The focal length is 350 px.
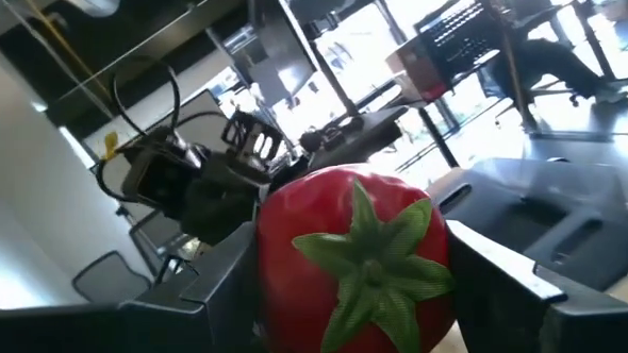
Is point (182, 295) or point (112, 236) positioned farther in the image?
point (112, 236)

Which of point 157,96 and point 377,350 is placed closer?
point 377,350

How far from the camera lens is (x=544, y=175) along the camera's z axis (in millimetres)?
387

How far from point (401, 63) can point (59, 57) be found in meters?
3.08

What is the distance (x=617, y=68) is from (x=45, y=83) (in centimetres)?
486.1

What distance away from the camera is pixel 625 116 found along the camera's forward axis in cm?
205.1

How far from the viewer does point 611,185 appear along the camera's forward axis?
272 mm

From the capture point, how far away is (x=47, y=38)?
3189 mm

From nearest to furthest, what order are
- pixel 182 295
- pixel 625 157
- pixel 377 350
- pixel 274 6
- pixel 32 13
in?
1. pixel 182 295
2. pixel 377 350
3. pixel 274 6
4. pixel 625 157
5. pixel 32 13

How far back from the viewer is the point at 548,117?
2.64 metres

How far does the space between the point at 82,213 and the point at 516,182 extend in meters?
3.74

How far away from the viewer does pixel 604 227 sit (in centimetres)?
27.3

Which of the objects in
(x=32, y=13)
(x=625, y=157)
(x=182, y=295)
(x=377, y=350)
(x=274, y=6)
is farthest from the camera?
(x=32, y=13)

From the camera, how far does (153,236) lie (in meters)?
2.25

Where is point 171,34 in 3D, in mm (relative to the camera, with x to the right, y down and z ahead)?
(-1343, -1345, 3309)

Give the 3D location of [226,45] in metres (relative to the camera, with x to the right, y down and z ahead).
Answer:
(-0.855, -1.284, 3.404)

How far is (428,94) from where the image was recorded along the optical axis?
2126 millimetres

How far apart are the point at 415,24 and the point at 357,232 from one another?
227.5 cm

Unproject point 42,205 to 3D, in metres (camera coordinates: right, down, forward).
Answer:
(-2.479, 0.268, 3.206)

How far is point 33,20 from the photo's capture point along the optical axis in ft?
10.36

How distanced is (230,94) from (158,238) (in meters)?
1.72

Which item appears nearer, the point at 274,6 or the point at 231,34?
the point at 274,6

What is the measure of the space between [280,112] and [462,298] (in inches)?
123.85
